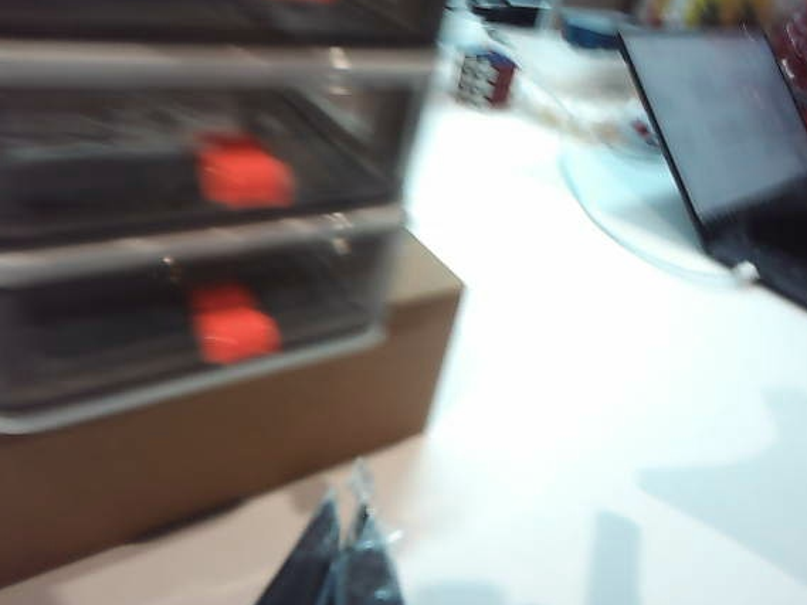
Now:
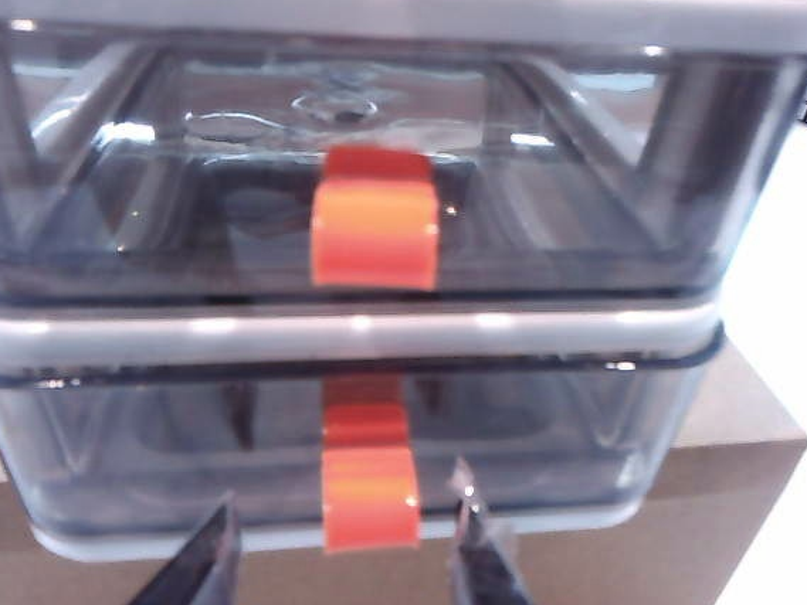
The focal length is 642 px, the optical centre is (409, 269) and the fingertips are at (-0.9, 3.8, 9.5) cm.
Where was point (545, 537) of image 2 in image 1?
[329, 366]
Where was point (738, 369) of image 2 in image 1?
[419, 255]
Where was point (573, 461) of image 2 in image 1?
[336, 308]
